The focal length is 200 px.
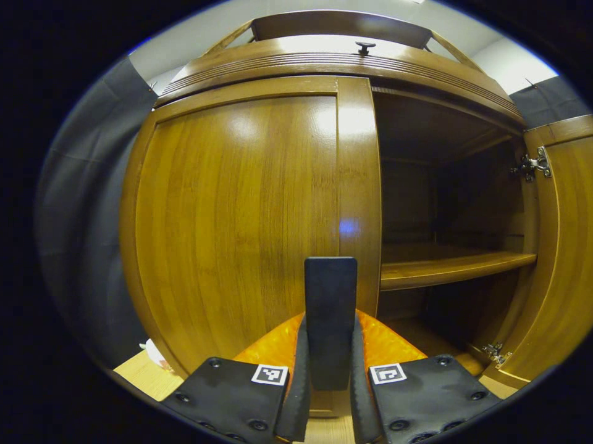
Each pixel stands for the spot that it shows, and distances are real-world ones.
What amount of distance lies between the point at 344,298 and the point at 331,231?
5.6cm

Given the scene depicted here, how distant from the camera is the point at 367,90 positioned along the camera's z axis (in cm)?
13.7

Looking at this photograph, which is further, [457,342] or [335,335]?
[457,342]

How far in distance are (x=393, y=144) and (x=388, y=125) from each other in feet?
0.318

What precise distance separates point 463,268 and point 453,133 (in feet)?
0.778

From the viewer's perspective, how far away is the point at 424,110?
0.554 feet

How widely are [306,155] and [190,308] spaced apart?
0.625 ft

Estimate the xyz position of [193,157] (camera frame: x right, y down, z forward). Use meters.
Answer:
(-0.098, -0.067, 0.158)

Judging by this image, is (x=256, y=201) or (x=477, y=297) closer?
(x=256, y=201)

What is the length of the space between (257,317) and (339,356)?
7.7cm

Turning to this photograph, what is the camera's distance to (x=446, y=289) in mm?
372

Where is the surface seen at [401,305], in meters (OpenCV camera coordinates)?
(0.305, 0.288, 0.479)

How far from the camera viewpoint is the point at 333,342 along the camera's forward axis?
0.104m

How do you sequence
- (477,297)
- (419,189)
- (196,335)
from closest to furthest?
(196,335), (477,297), (419,189)

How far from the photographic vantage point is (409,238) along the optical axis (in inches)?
18.78

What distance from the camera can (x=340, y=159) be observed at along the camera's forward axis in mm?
139

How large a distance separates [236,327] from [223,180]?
0.146 meters

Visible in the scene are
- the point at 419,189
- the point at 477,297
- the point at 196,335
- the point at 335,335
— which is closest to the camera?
the point at 335,335

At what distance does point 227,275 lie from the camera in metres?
0.152

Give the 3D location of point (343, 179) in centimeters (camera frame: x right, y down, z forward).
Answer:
(3.4, -3.6, 13.9)

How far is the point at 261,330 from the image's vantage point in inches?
5.88

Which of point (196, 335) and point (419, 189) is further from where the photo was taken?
point (419, 189)

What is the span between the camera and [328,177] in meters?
0.141
